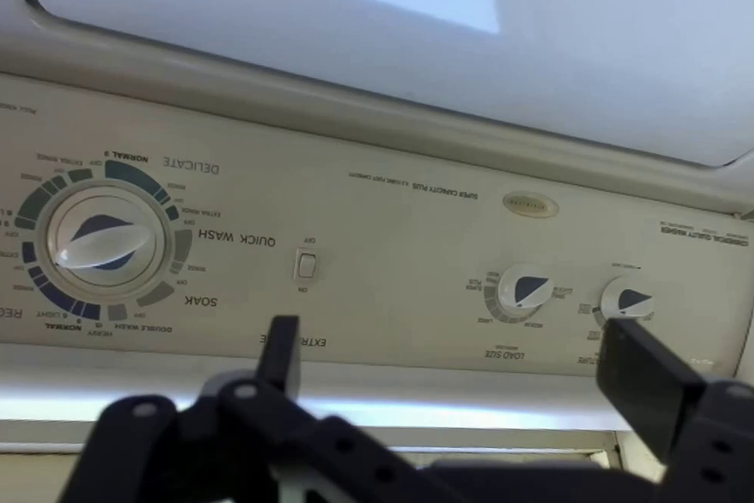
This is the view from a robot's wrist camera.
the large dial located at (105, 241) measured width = 3.5 inches.
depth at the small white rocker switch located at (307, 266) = 14.4 inches.
